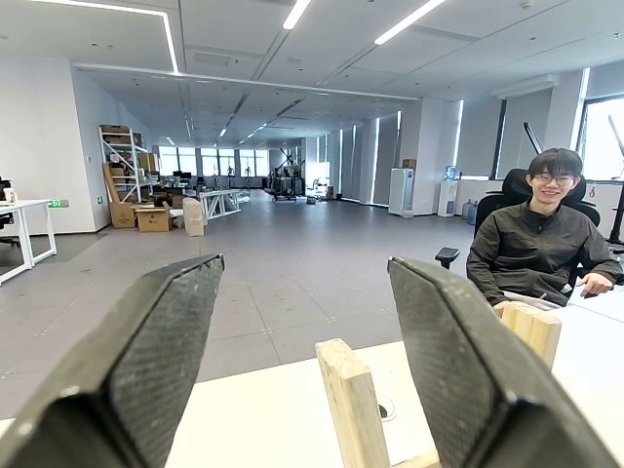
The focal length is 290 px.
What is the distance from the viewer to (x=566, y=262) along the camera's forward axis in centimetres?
125.5

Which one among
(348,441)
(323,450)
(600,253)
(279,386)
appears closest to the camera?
(348,441)

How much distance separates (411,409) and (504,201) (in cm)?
142.1

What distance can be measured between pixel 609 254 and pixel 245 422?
156.4 centimetres

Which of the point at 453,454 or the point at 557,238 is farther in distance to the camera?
the point at 557,238

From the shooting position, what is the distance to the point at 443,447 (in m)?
0.066

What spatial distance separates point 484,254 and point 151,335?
1573mm

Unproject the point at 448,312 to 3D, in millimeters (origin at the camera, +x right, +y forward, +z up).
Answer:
(29, 63, -13)

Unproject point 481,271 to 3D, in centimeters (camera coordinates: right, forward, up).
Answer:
(78.3, 136.3, -10.1)

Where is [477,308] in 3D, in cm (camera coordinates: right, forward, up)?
(3.5, 6.2, -1.2)

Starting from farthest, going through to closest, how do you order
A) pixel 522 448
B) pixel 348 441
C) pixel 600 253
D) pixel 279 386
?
pixel 600 253 → pixel 279 386 → pixel 348 441 → pixel 522 448

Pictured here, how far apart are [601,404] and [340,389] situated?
0.538m

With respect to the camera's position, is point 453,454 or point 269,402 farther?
point 269,402

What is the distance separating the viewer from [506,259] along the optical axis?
133.0 cm

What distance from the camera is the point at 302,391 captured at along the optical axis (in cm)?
46.3

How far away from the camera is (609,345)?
0.595 meters

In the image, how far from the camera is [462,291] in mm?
67

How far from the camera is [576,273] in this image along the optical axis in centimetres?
125.8

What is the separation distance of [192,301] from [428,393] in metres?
0.065

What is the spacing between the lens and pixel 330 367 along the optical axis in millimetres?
157

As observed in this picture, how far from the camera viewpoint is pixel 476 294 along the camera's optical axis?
6.6cm

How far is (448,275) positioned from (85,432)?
0.258 feet
